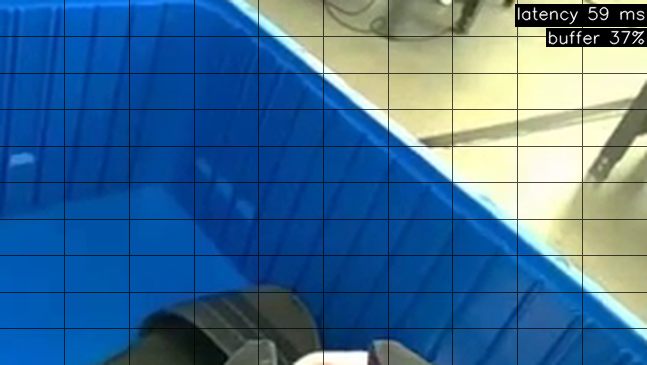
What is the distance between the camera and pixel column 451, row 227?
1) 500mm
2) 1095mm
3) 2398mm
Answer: 1) 500mm
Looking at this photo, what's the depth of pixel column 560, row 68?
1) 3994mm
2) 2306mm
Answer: 1) 3994mm
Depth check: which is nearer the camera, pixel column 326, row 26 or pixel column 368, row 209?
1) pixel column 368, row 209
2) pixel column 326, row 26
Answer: 1) pixel column 368, row 209
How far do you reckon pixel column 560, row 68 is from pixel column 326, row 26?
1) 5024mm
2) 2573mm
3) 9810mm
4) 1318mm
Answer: 4) 1318mm
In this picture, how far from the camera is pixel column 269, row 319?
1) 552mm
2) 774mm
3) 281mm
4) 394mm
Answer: 1) 552mm
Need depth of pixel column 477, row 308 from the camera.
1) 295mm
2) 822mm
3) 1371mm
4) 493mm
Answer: 4) 493mm
